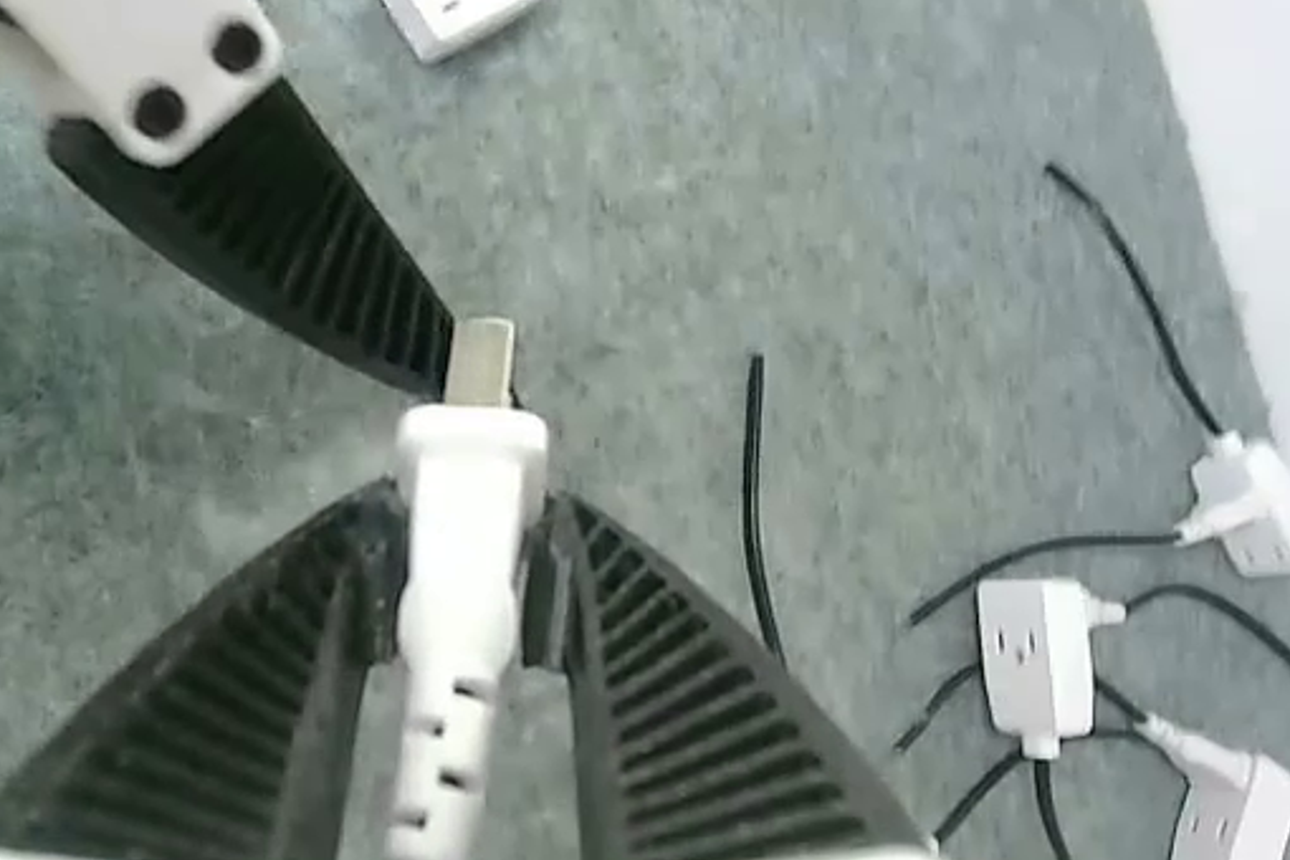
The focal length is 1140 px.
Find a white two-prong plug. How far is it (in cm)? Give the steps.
Location: (1253, 507)
Edge pixels: (1230, 561), (1284, 467)
Span in the image = sqrt((1284 - 1230)^2 + (561 - 467)^2) = 108 px
Physical span: about 4.3 cm
Depth = focal length * physical span / span in the image = 1140 * 4.3 / 108 = 45.4 cm
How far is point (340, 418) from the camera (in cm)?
32.6
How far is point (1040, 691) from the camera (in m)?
0.374
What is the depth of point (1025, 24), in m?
0.485
